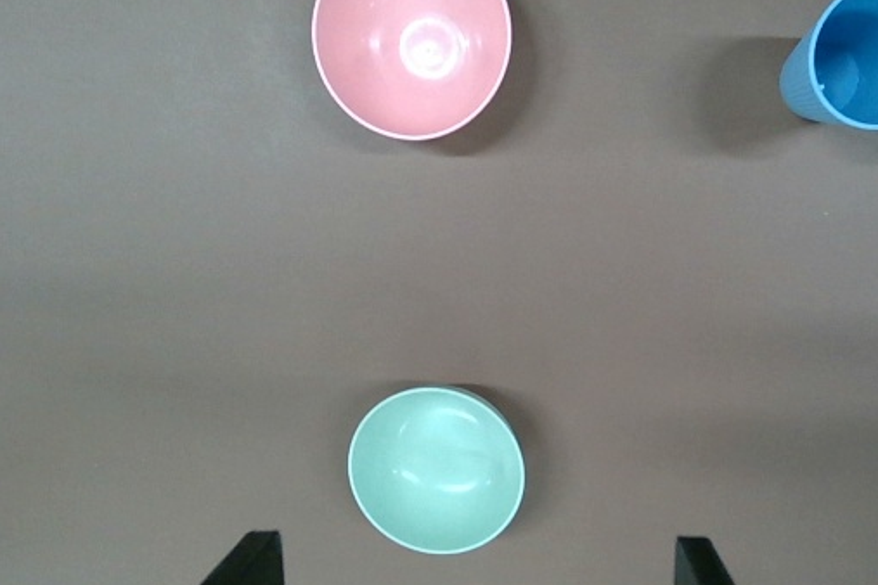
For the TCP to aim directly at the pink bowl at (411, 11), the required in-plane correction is 2.8 inches to the left and 9.3 inches up.
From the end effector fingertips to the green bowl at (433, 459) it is 15.8 inches.
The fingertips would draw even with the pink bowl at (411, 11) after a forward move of 13.7 inches.
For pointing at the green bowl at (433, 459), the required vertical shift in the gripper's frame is down.
